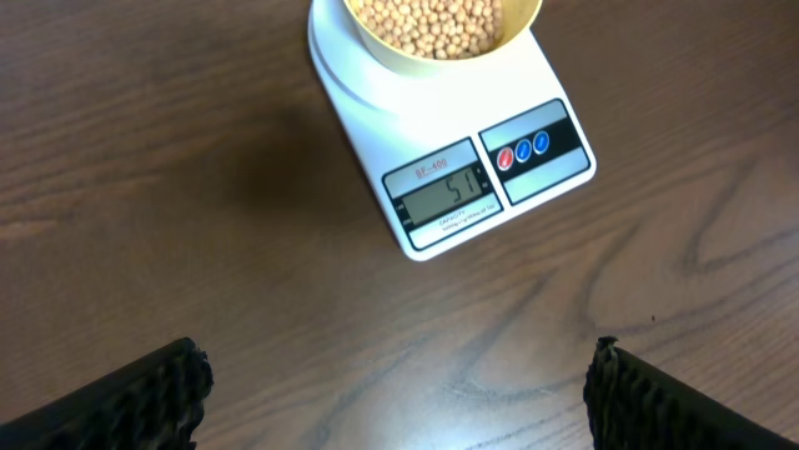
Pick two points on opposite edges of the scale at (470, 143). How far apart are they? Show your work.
Actual span ~ 15.1 cm
Opposite edges: (350, 139), (540, 49)
Span in pixels = sqrt((540 - 350)**2 + (139 - 49)**2) = 210 px
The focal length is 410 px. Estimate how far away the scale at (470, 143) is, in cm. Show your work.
Distance = focal length * actual span / span in pixels = 410 * 15.1 / 210 = 29.5 cm
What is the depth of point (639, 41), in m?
0.324
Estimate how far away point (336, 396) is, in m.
0.260
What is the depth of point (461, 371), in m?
0.269
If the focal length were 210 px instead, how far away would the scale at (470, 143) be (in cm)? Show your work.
Distance = focal length * actual span / span in pixels = 210 * 15.1 / 210 = 15.1 cm
